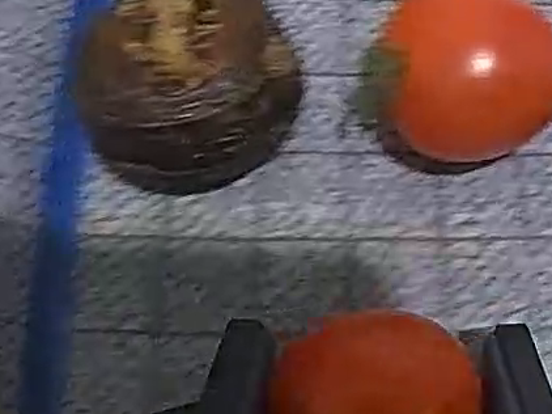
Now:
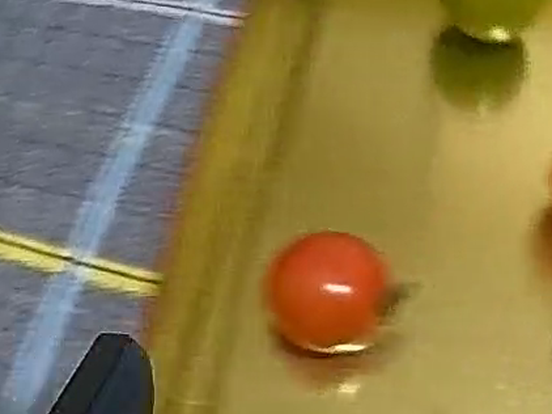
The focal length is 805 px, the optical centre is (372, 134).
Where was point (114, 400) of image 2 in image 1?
on the gripper
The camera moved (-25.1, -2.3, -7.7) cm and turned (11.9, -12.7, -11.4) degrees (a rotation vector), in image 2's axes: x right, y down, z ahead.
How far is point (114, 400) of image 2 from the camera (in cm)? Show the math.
Same point in image 1: it moves with the camera, so can't triangulate
Depth by eye: about 9.5 cm
